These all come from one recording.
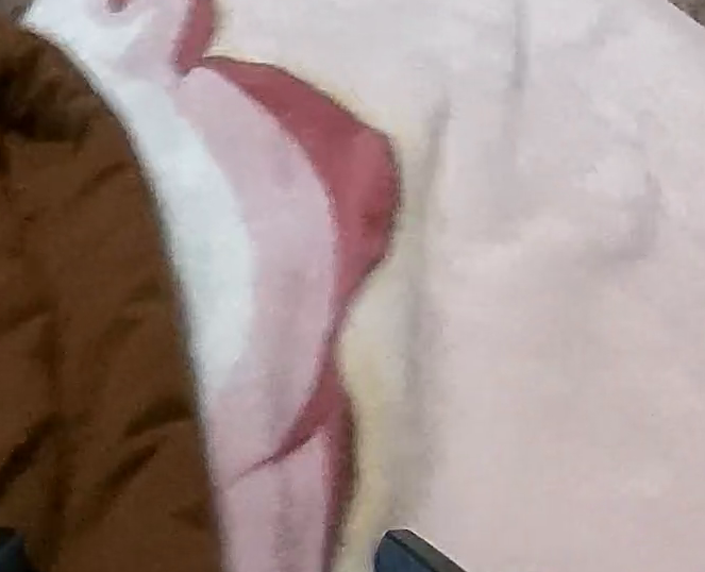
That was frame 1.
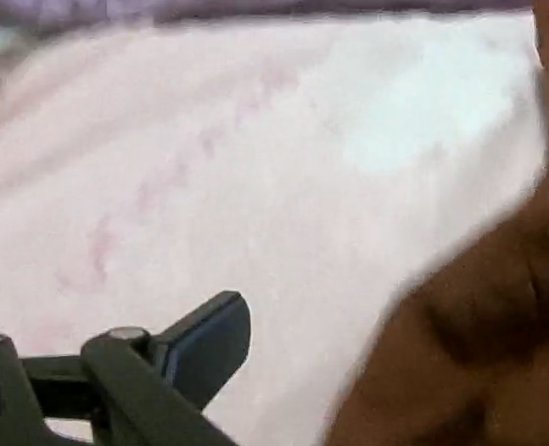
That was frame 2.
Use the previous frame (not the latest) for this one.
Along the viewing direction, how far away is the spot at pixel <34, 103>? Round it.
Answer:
About 25 cm
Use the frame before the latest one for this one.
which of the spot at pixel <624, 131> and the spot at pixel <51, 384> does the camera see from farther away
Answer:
The spot at pixel <624, 131>
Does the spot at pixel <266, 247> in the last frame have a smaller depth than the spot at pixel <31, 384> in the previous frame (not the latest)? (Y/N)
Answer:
N
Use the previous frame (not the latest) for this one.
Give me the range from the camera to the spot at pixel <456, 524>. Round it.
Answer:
About 15 cm
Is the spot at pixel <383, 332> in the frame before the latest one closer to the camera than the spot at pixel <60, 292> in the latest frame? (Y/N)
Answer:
Y
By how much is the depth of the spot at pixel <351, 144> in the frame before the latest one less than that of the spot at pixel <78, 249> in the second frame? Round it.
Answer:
4 cm
